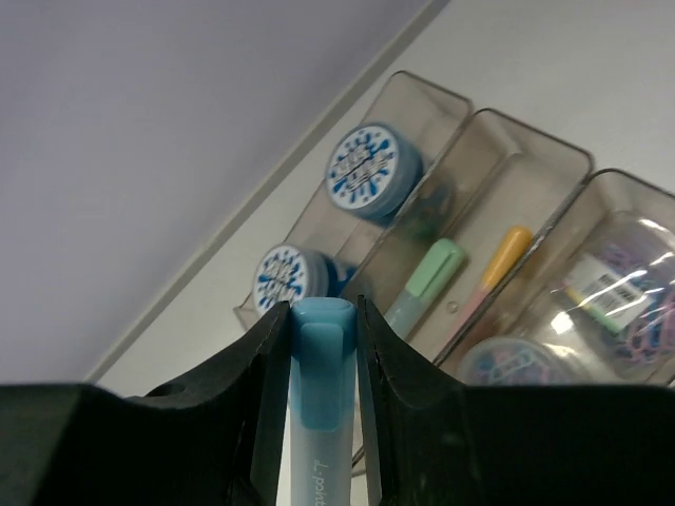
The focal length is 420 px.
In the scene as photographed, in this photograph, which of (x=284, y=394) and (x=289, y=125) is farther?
(x=289, y=125)

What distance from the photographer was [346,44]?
0.393 meters

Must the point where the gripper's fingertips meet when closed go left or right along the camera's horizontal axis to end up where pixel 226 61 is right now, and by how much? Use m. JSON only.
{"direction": "left", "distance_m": 0.095}

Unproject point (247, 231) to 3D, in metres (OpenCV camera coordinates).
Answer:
(-0.104, -0.028, 0.472)

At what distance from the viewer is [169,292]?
0.565 metres

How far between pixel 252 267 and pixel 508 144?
11.11 inches

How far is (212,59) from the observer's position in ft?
1.188

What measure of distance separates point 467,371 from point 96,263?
1.518ft

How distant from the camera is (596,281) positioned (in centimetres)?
18.9

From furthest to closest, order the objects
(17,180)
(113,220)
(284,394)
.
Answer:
(113,220), (17,180), (284,394)

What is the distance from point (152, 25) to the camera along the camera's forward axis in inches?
12.78

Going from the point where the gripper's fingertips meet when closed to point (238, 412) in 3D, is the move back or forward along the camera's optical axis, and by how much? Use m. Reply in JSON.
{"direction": "back", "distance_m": 0.082}

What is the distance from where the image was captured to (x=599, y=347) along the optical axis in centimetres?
20.2

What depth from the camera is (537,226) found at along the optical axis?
264mm

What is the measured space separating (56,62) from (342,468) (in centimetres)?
36.0

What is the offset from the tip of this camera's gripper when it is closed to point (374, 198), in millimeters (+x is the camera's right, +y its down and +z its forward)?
(27, -55, 114)

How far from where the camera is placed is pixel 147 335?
22.66 inches

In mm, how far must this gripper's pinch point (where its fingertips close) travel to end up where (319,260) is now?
153

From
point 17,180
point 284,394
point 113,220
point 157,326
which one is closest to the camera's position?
point 284,394

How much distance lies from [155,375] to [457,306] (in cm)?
42.2

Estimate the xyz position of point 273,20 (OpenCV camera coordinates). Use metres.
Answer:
(-0.056, -0.202, 0.354)

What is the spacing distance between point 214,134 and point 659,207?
14.68 inches

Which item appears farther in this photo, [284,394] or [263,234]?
[263,234]

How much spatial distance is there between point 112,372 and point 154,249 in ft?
0.788

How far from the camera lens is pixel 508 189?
0.281 m

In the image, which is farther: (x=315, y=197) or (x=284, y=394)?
(x=315, y=197)

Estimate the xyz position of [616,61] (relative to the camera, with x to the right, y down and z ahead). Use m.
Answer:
(0.172, -0.121, 0.255)
